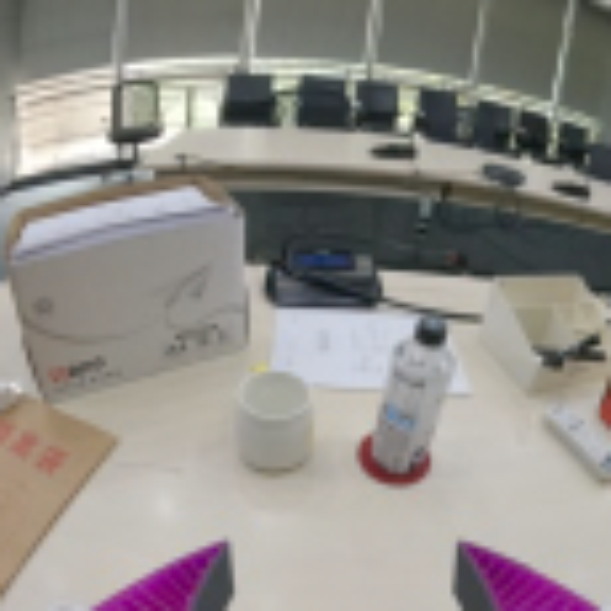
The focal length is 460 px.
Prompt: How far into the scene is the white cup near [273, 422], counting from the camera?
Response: 46.6 centimetres.

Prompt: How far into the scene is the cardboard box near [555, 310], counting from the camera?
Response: 70.5 centimetres.

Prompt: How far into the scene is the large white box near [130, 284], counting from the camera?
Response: 55.2 centimetres.

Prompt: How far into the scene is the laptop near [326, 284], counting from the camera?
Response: 83.5 centimetres.

